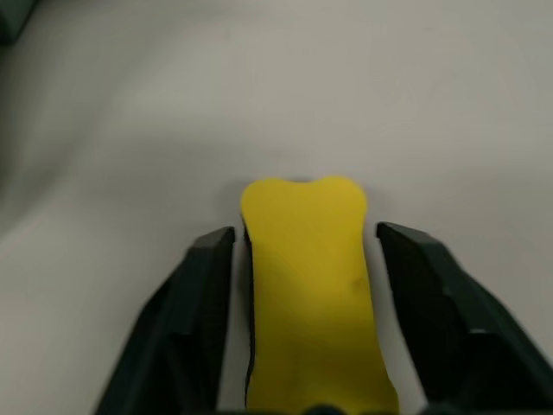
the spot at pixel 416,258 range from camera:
3.1 in
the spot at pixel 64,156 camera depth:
4.5 in
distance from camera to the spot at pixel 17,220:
4.2 in
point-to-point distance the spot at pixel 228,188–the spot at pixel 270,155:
0.8 in
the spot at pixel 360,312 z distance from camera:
3.5 in
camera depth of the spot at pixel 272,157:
4.8 in
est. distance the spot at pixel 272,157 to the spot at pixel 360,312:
2.4 in
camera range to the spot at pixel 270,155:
4.8 in
